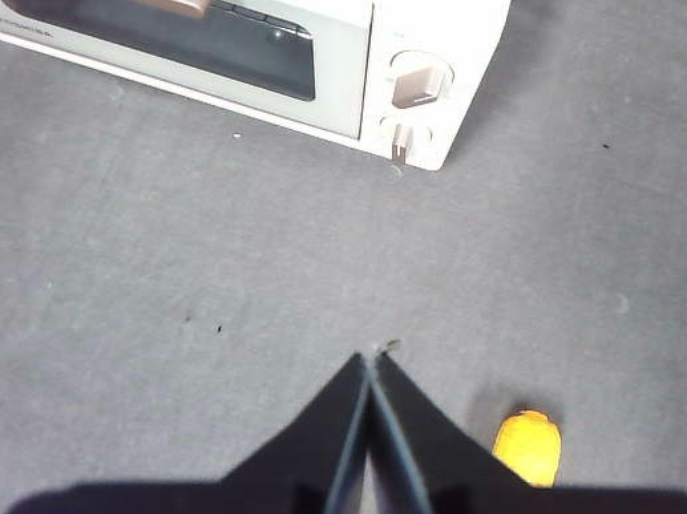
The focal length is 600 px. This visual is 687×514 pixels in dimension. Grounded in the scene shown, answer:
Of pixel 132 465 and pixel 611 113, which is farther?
pixel 611 113

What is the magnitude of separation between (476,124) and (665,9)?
0.712 ft

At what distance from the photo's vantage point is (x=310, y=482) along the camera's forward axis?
78 mm

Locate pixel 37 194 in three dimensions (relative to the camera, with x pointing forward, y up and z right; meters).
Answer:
(0.466, 0.047, -0.230)

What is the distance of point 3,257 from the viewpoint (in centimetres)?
45.4

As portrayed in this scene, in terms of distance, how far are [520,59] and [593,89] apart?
0.224ft

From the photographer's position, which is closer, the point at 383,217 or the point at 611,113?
the point at 383,217

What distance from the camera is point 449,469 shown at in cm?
8.2

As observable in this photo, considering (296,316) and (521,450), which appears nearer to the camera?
(521,450)

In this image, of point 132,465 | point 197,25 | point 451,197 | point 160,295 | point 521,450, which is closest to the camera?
point 197,25

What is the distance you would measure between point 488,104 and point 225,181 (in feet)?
0.750

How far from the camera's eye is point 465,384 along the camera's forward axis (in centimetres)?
44.5

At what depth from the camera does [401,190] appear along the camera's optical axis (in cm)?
48.0

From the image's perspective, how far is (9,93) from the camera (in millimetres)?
485

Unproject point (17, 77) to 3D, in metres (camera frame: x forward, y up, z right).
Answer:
(0.489, 0.143, -0.258)

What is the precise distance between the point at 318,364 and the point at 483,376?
0.124m

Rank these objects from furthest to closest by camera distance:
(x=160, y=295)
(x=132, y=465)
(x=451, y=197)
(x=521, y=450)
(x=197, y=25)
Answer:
(x=451, y=197) → (x=160, y=295) → (x=132, y=465) → (x=521, y=450) → (x=197, y=25)

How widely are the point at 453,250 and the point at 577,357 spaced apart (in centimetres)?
12.5

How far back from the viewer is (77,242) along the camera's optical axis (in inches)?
18.05

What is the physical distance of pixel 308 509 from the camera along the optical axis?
0.065 meters

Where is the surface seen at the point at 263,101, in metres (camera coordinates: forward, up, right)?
(0.440, 0.114, -0.058)

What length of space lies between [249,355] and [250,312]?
0.031 metres

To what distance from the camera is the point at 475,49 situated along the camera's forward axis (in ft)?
0.992
